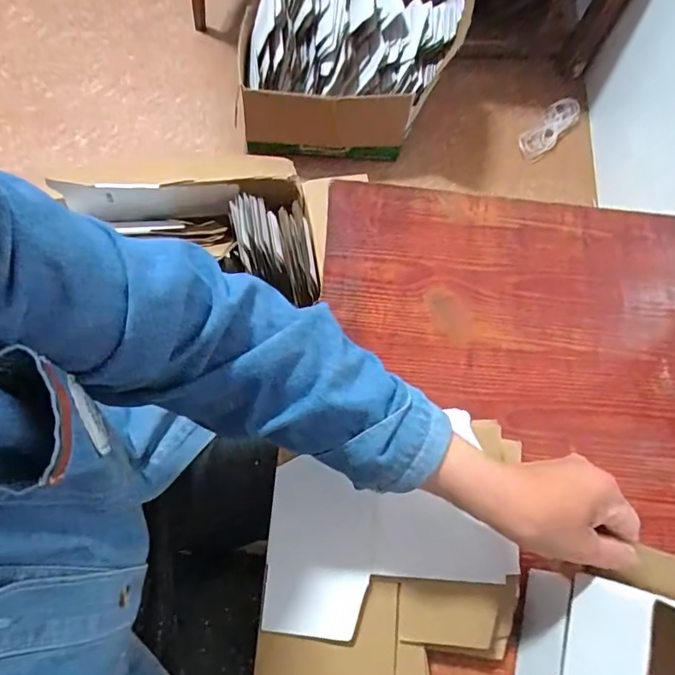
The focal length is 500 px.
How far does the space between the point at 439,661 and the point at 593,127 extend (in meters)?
1.33

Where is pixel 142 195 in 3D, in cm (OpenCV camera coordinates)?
(-27.0, -19.6, 68.3)

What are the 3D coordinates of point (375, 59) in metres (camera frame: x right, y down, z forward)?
(0.080, -0.601, 1.090)

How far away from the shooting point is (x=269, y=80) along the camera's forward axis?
1097 mm

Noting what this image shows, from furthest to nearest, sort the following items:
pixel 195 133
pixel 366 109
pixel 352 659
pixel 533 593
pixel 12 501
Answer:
pixel 195 133 > pixel 366 109 > pixel 533 593 > pixel 352 659 > pixel 12 501

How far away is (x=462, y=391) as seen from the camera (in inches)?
20.88

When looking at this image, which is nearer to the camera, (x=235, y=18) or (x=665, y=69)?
(x=665, y=69)

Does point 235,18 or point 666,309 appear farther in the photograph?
point 235,18

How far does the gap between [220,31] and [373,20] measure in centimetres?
60.3

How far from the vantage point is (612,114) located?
128.1cm

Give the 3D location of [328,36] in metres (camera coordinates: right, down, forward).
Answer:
(-0.019, -0.629, 1.049)

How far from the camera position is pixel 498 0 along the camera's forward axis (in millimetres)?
1377

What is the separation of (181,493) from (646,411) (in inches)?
19.10

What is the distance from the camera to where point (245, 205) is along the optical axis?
749 mm

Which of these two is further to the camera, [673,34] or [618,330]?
[673,34]

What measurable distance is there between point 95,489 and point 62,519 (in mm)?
32

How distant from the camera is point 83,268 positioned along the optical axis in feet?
0.76

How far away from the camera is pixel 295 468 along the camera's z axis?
443mm

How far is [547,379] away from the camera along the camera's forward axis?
0.54m

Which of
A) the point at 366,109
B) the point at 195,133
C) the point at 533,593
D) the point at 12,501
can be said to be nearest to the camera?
the point at 12,501

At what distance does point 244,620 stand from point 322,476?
0.17m

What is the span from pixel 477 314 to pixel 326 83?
0.78 metres

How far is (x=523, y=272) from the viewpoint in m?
0.59
